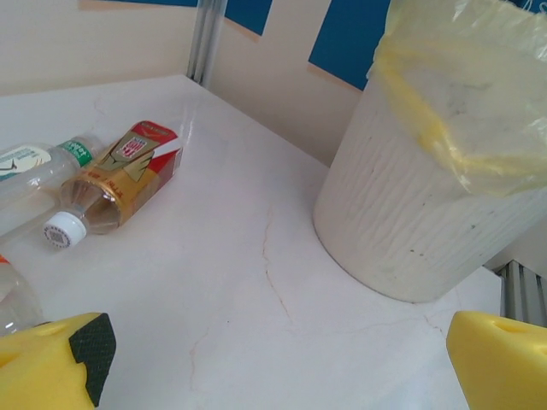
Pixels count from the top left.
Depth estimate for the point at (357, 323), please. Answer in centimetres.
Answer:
36.2 centimetres
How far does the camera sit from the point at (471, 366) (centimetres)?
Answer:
8.4 centimetres
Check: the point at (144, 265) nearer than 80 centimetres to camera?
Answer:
Yes
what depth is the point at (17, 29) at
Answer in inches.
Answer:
17.2 inches
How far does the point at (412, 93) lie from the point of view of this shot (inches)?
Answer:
10.8 inches
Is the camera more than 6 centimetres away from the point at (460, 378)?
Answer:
Yes
